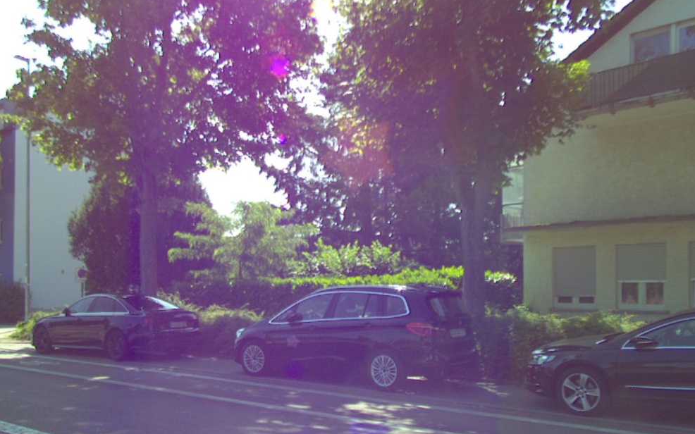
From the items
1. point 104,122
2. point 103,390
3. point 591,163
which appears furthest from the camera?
point 591,163

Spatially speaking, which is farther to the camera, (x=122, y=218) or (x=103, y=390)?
(x=122, y=218)

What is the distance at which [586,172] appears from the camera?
795 inches

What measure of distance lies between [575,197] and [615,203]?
114cm

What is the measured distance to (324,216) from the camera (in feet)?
115

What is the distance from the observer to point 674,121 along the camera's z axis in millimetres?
18703

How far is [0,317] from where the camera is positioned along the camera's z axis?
31800mm

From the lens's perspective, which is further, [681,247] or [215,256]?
[215,256]

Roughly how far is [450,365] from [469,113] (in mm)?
4315

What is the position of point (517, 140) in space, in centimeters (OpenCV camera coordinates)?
(292, -127, 1267)

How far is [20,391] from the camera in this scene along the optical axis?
9432 millimetres

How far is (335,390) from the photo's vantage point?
1107 centimetres

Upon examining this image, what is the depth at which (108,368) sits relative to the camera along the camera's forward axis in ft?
44.0

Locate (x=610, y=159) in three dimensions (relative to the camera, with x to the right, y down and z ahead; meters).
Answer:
(6.98, -1.45, 19.72)

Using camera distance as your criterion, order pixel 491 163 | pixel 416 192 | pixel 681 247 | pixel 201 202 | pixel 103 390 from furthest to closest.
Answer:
pixel 416 192
pixel 201 202
pixel 681 247
pixel 491 163
pixel 103 390

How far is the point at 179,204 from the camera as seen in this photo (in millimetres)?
20929

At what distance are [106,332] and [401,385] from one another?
741 cm

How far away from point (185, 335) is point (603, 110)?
462 inches

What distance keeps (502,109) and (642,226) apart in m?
8.01

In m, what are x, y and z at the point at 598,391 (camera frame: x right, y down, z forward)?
(3.08, 2.11, 8.90)

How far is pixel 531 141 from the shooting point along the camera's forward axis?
12285 millimetres

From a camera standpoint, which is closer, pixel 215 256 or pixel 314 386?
pixel 314 386

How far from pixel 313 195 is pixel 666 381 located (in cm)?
2977
